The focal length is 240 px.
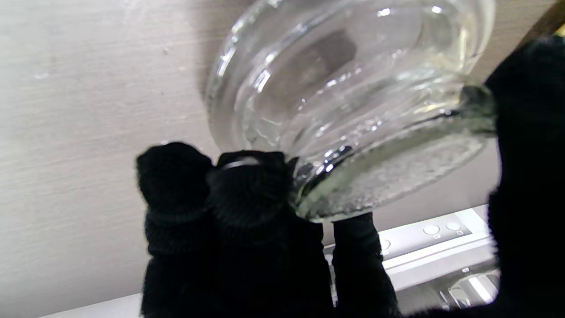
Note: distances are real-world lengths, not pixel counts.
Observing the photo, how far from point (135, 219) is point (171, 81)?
0.15 meters

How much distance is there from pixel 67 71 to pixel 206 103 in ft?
0.19

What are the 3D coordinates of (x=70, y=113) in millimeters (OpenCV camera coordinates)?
(-101, -22, 116)

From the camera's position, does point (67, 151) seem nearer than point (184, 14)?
No

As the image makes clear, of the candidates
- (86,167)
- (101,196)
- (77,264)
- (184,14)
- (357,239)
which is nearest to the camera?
(184,14)

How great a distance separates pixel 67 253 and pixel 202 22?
26.3 cm

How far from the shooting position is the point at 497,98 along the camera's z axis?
0.198 feet

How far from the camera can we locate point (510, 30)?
0.435 ft

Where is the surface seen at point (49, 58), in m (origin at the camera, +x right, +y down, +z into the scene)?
(-0.091, -0.039, 0.095)

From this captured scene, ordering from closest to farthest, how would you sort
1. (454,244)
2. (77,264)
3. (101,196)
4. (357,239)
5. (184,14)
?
(184,14) < (357,239) < (101,196) < (77,264) < (454,244)

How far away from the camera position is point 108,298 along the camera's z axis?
38.6cm

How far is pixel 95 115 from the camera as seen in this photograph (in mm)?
120

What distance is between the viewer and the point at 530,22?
130 mm

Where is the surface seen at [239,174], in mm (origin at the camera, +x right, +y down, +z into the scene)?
(-11, 4, 64)

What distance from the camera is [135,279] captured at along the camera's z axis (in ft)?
1.11

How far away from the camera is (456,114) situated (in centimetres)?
6.2

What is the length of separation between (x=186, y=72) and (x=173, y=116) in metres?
0.03

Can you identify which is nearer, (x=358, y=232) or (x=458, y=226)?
(x=358, y=232)

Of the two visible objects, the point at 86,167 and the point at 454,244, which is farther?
the point at 454,244

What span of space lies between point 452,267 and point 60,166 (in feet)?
1.65

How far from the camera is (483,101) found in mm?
61

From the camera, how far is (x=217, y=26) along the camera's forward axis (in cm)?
9.8

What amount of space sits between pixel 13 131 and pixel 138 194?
0.08 m
